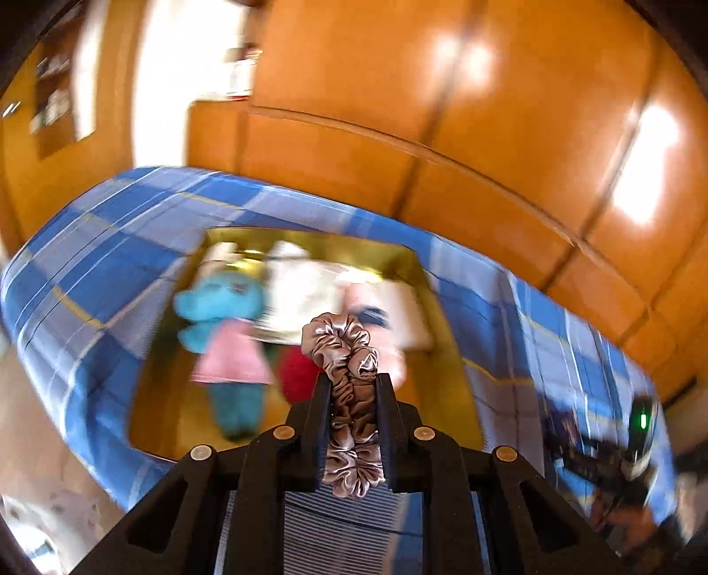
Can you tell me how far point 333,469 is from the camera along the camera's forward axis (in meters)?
0.10

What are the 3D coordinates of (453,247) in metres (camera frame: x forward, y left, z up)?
(0.475, -0.189, 0.115)

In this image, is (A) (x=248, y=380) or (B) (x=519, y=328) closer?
(A) (x=248, y=380)

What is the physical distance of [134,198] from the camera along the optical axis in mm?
381

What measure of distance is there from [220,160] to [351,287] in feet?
1.71

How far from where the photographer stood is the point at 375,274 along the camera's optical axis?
36.8cm

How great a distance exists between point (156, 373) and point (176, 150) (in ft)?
2.71

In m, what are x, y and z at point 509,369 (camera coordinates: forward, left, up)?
(0.310, -0.207, -0.081)

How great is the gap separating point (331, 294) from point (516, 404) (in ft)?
0.84

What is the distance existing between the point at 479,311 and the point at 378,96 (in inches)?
15.81

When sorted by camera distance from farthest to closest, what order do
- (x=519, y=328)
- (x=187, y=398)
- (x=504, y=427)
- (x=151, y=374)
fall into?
(x=519, y=328)
(x=504, y=427)
(x=187, y=398)
(x=151, y=374)

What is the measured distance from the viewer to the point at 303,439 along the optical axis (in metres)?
0.08

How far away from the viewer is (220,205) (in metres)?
0.41

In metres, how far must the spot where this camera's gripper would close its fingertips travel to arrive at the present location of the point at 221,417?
0.12

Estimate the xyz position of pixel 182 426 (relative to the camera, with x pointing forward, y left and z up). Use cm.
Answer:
(17.9, 14.1, -9.8)

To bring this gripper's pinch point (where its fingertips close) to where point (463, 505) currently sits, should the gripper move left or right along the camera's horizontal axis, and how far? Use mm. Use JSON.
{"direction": "right", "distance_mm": 26}

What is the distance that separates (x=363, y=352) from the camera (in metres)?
0.12

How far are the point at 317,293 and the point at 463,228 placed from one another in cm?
38.9

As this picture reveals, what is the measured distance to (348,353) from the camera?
12.4cm

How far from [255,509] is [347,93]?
54.0 cm

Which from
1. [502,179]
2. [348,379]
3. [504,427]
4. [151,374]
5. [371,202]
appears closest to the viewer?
[348,379]

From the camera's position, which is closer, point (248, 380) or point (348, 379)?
point (348, 379)

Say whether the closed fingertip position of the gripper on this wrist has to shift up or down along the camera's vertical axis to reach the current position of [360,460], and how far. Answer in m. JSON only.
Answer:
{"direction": "down", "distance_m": 0.031}

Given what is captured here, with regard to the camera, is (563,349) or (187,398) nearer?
(187,398)

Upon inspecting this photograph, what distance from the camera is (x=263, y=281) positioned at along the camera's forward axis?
24.5cm

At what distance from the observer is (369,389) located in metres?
0.11

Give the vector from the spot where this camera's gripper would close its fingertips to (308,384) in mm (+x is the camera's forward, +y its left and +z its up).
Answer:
(85, 35, -27)
